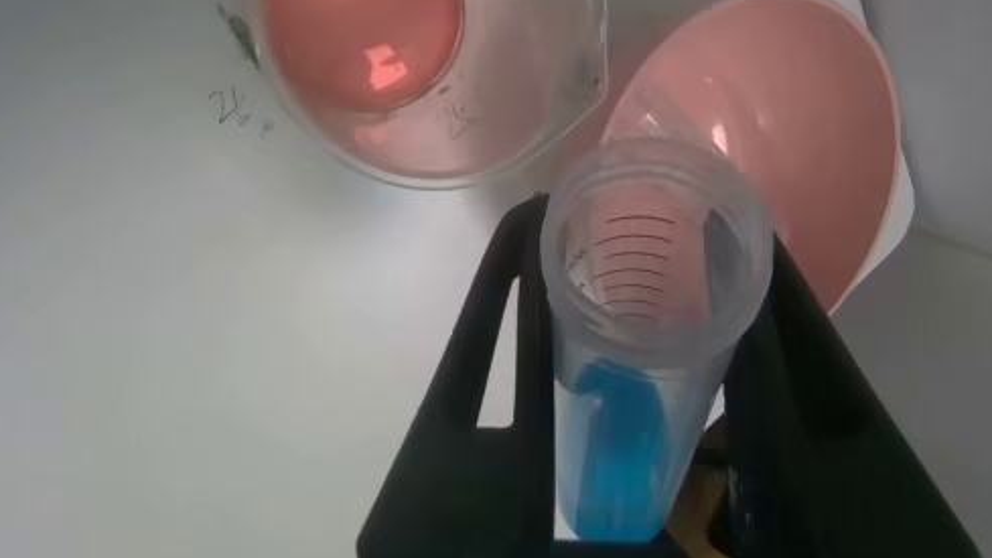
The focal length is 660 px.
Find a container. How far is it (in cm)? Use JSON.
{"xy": [416, 21], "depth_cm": 23.7}
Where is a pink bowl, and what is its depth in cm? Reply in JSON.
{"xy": [786, 112], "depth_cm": 28.8}
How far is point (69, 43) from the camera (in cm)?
19.6
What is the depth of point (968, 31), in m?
0.297
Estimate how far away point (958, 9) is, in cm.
29.3
